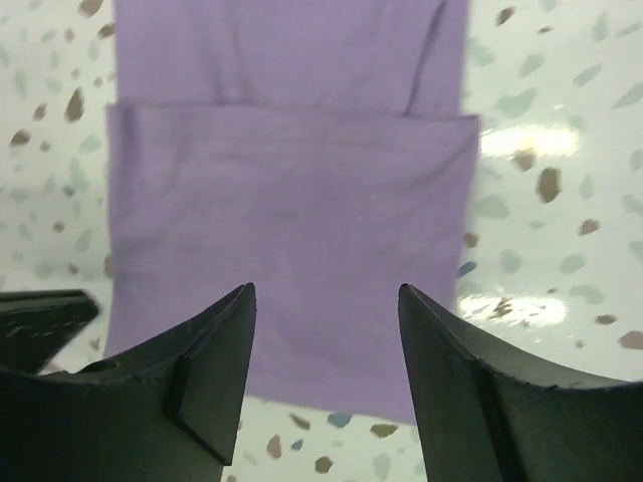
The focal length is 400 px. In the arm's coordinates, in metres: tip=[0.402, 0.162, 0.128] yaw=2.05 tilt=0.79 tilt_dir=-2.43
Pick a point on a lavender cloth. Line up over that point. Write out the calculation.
Lavender cloth: at (329, 205)
Going straight down, the gripper lands at: (367, 255)
Offset right in the picture: about -0.025 m
Offset up in the picture: about 0.032 m
Picture right, in the arm's axes = (cos(yaw), sin(yaw)) = (cos(2.05), sin(2.05)) = (-0.461, 0.887)
Picture up, in the arm's axes = (-sin(yaw), cos(yaw)) = (-0.887, -0.461)
Move = offset right * picture right + offset up * picture up = -0.025 * (-0.461, 0.887) + 0.032 * (-0.887, -0.461) = (-0.017, -0.037) m
New position = tip + move = (0.402, 0.162) + (-0.017, -0.037) = (0.385, 0.125) m
Length of the move = sqrt((-0.017)^2 + (-0.037)^2) = 0.041 m
Already lined up (within 0.02 m)? 0.041 >= 0.02, so no
